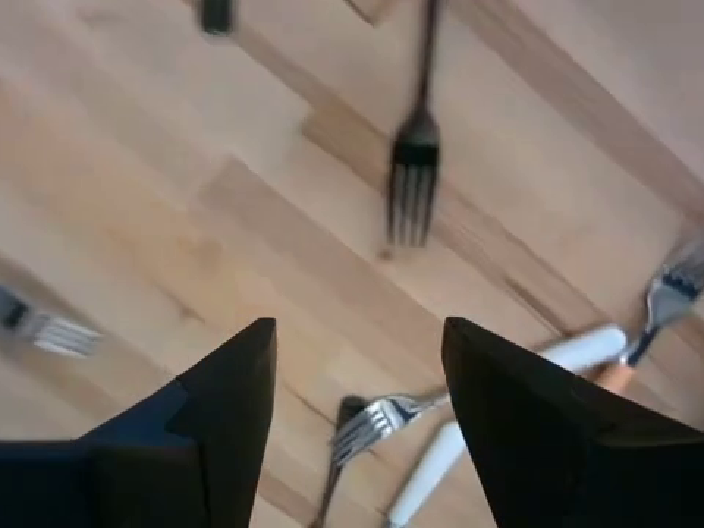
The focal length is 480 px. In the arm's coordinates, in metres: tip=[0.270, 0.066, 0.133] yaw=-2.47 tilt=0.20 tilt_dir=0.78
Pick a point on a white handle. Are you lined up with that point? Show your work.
White handle: at (594, 346)
Going straight down, the gripper lands at: (403, 196)
Error right in the picture ≈ 0.102 m
Error up in the picture ≈ -0.074 m
Picture right, in the arm's axes = (cos(yaw), sin(yaw)) = (cos(-2.47), sin(-2.47)) = (-0.783, -0.622)
Picture up, in the arm's axes = (-sin(yaw), cos(yaw)) = (0.622, -0.783)
Move = error right × picture right + error up × picture up = 0.102 × (-0.783, -0.622) + (-0.074) × (0.622, -0.783) = (-0.126, -0.006) m
New position = tip + move = (0.270, 0.066) + (-0.126, -0.006) = (0.144, 0.060) m
Length of the move = √((-0.126)² + (-0.006)²) = 0.126 m
Lined up (within 0.02 m)? 0.126 ≥ 0.02, so no
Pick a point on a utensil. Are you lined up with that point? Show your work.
Utensil: at (414, 156)
Going straight down, the gripper lands at: (403, 196)
Error right in the picture ≈ 0.003 m
Error up in the picture ≈ 0.020 m
Picture right, in the arm's axes = (cos(yaw), sin(yaw)) = (cos(-2.47), sin(-2.47)) = (-0.783, -0.622)
Picture up, in the arm's axes = (-sin(yaw), cos(yaw)) = (0.622, -0.783)
Move = error right × picture right + error up × picture up = 0.003 × (-0.783, -0.622) + 0.020 × (0.622, -0.783) = (0.010, -0.018) m
New position = tip + move = (0.270, 0.066) + (0.010, -0.018) = (0.280, 0.048) m
Length of the move = √(0.010² + (-0.018)²) = 0.021 m
Lined up (within 0.02 m)? 0.021 ≥ 0.02, so no
